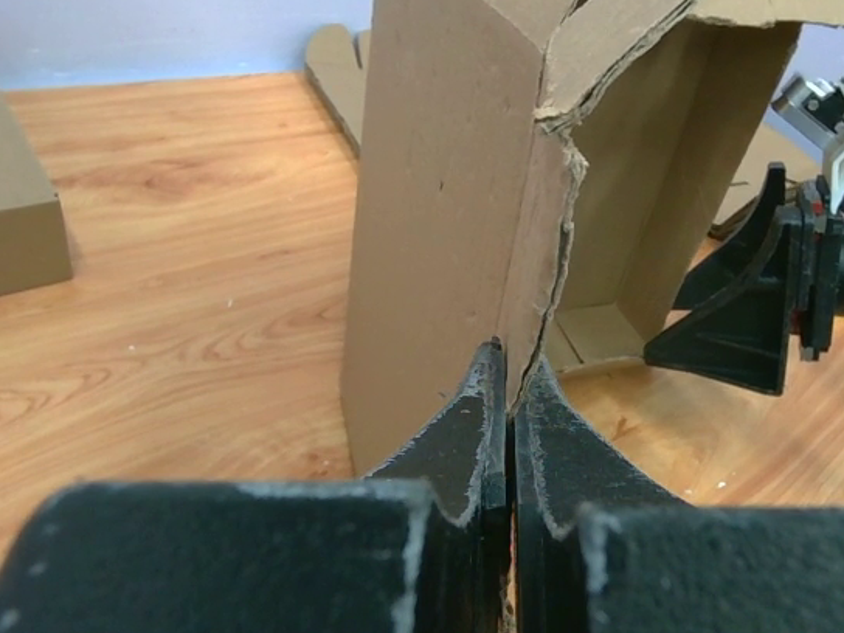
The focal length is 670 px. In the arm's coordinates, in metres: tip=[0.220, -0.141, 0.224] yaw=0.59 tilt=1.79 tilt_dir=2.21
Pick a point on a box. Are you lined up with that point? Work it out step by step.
Box: at (585, 34)
Spot straight below the gripper: (511, 356)
Gap right in the image ≈ -0.004 m
Gap up in the image ≈ 0.011 m
Image right, in the arm's axes = (cos(yaw), sin(yaw)) = (cos(0.59), sin(0.59)) = (0.831, 0.556)
Image up, in the arm's axes = (-sin(yaw), cos(yaw)) = (-0.556, 0.831)
Move = gap right * image right + gap up * image up = -0.004 * (0.831, 0.556) + 0.011 * (-0.556, 0.831) = (-0.009, 0.007) m
New position = tip + move = (0.220, -0.141) + (-0.009, 0.007) = (0.211, -0.134) m
Distance to move = sqrt((-0.009)^2 + 0.007^2) = 0.011 m
Lined up (within 0.02 m)? 0.011 < 0.02, so yes
